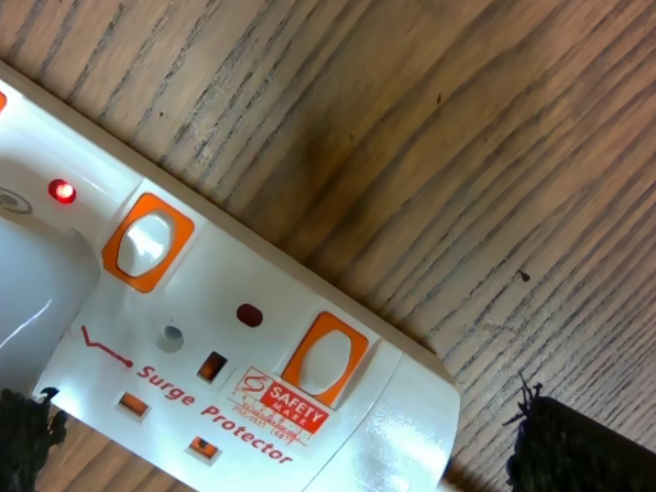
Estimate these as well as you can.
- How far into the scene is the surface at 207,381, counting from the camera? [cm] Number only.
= 12.6
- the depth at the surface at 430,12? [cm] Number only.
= 13.1
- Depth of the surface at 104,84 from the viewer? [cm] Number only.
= 13.0
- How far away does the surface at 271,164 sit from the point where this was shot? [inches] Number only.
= 5.4
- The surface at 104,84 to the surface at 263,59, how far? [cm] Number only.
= 4.4
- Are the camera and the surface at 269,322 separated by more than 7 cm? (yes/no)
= yes
